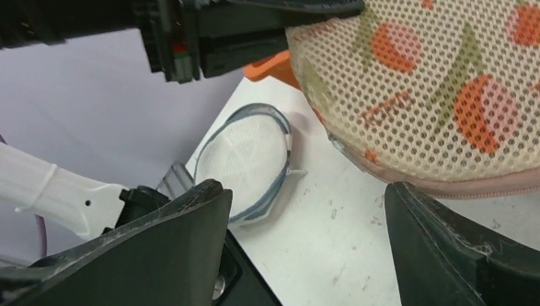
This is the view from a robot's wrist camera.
In this picture, how far from the camera is the point at x=273, y=246? A rough figure will do.

19 inches.

Between the point at x=375, y=270 and the point at x=501, y=164, which is further from where the shot was taken?

The point at x=375, y=270.

What is the depth value of the point at x=167, y=150? A rough figure will do.

32 inches.

What is the distance between the camera and the point at x=224, y=132? A rough figure will do.

23 inches.

